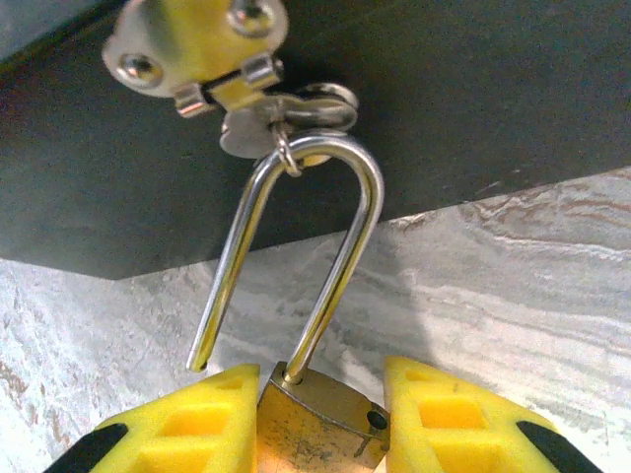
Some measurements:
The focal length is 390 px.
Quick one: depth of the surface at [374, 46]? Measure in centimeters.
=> 5.2
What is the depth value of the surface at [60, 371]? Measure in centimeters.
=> 15.4
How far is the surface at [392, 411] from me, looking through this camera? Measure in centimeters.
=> 6.9
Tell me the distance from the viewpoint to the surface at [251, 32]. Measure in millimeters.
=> 45
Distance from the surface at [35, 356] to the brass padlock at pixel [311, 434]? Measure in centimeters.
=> 14.8
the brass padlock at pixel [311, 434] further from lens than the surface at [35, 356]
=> no
